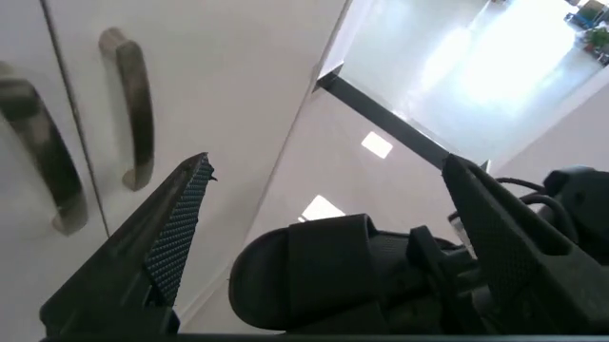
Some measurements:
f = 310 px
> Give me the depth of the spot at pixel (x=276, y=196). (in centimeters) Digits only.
91.7
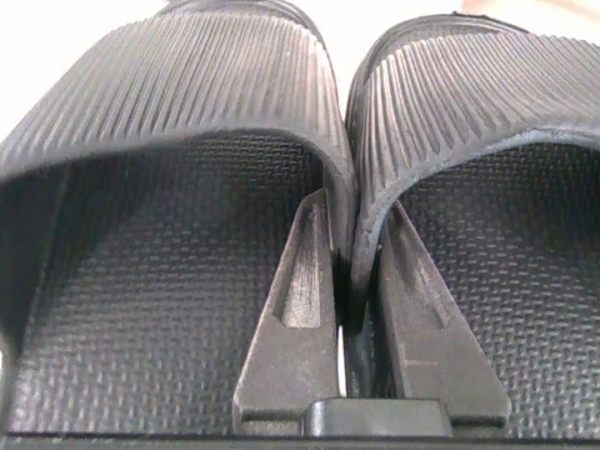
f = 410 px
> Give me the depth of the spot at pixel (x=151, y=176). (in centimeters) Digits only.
12.7
